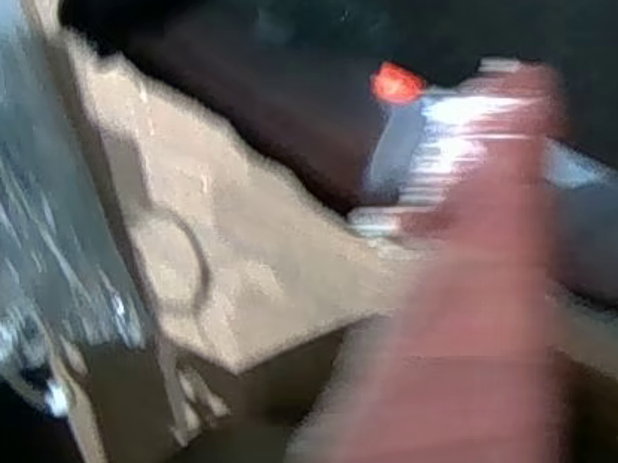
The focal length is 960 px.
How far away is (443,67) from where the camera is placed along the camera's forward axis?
0.248 meters

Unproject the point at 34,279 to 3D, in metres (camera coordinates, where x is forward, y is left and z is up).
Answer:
(0.705, 0.175, -0.030)

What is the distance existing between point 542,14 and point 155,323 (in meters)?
0.570

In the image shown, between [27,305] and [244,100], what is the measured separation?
468mm

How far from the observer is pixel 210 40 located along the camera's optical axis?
0.293 metres

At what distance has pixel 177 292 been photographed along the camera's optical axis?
0.717 meters

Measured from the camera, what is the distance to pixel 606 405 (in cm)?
48.4

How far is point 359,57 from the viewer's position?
0.868 ft

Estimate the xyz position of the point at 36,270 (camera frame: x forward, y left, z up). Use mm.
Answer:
(702, 173, -24)

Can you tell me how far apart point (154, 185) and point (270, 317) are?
0.375 feet

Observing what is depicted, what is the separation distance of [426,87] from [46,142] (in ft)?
1.481

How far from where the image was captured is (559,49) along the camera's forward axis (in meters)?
0.221

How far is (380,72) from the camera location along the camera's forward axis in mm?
263

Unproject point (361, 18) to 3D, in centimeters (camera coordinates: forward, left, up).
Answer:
(25.6, -1.4, 5.6)

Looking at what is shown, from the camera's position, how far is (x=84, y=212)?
694 millimetres

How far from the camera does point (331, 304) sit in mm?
609

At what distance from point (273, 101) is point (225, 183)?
1.086 ft

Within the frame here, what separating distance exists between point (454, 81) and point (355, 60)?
0.105ft
